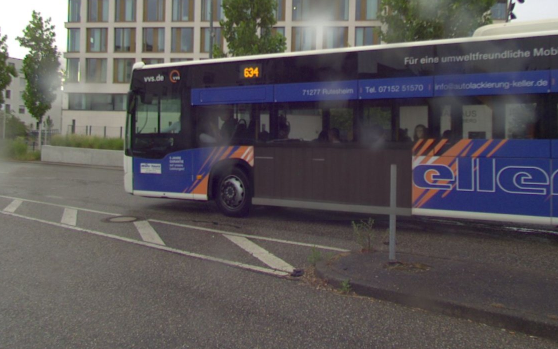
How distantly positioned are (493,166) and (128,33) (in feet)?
172

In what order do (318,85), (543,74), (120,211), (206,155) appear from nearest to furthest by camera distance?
(543,74) → (318,85) → (206,155) → (120,211)

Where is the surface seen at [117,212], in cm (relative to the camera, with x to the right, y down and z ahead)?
(-320, 72, 987)

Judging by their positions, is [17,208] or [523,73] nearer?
[523,73]

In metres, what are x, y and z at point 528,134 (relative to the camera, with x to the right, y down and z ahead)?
(3.42, -0.54, 6.89)

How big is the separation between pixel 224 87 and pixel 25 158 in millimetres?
19792

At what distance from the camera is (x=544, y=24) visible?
22.2 feet

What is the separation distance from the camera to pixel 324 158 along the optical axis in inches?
316

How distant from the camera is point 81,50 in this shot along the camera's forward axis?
53.5 m

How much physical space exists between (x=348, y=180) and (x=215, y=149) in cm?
248

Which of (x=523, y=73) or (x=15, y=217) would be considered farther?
(x=15, y=217)

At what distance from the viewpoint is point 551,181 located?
6.72 m

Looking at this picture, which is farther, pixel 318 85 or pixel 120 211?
pixel 120 211

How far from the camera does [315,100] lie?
806 cm

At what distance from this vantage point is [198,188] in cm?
910

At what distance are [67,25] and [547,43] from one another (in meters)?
56.0

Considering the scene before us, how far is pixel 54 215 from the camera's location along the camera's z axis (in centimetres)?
938

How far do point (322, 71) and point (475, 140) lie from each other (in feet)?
8.38

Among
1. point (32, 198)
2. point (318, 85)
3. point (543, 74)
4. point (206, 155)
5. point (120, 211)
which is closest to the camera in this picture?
point (543, 74)

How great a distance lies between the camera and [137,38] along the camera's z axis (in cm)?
5258

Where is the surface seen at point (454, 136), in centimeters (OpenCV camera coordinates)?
(254, -53, 727)

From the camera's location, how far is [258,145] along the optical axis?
8.49m

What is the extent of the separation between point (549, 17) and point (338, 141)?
13.5ft
